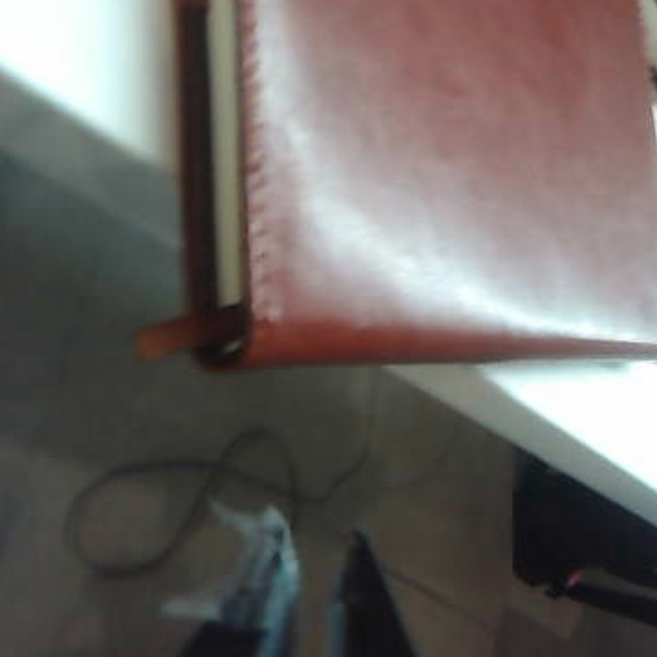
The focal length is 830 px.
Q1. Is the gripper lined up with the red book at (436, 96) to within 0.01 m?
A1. No.

